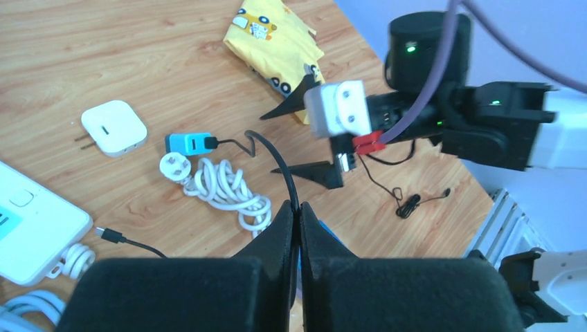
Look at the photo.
> If a vertical crop line were drawn between the long white power strip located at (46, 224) and the blue cube socket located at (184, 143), which side, left or right, should you keep to retain the long white power strip?
Left.
> Which is nearer the left edge of the frame, the blue cube socket or the long white power strip?
The long white power strip.
> In OpenGL-style texture coordinates with v = 0 at the bottom of the image, which has the greater v, the long white power strip or the white square adapter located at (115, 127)?
The white square adapter.
